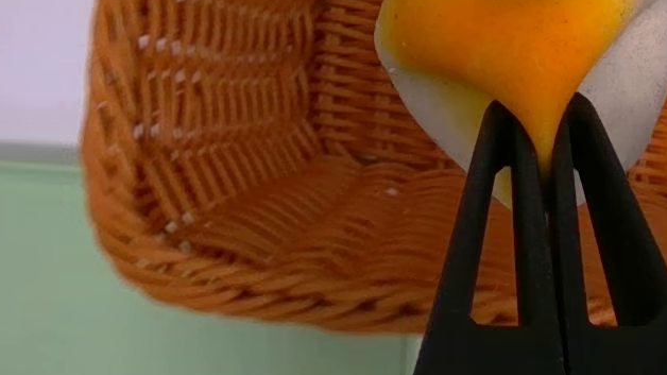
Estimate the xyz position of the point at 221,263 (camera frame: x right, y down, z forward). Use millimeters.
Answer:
(-28, 20, 194)

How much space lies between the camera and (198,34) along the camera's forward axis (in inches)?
8.89

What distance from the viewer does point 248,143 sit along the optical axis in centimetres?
24.3

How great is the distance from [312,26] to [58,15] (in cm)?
11.2

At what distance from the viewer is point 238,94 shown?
0.243 metres

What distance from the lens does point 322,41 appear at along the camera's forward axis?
0.271m

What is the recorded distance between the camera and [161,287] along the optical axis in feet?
0.653

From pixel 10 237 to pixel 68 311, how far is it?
40mm

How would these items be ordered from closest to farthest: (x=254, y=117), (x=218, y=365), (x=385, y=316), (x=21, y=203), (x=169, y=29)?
(x=385, y=316)
(x=169, y=29)
(x=254, y=117)
(x=218, y=365)
(x=21, y=203)

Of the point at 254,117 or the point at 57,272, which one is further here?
the point at 57,272

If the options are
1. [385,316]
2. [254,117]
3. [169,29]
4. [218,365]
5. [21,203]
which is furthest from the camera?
[21,203]

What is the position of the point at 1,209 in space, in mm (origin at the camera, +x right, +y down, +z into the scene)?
(-132, 8, 314)

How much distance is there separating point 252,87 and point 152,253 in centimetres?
7.5

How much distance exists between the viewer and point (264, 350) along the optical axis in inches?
11.10

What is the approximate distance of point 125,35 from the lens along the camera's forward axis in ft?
0.670

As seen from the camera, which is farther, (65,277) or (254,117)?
(65,277)

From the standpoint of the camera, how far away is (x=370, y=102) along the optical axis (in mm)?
266

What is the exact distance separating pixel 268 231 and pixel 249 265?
0.065 ft

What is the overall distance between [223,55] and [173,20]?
2.3 centimetres

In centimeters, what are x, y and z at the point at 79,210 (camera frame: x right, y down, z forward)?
(-10.0, 0.9, 30.4)

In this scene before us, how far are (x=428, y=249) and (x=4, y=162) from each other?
19.5 centimetres

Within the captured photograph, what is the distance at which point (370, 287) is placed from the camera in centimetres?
18.0
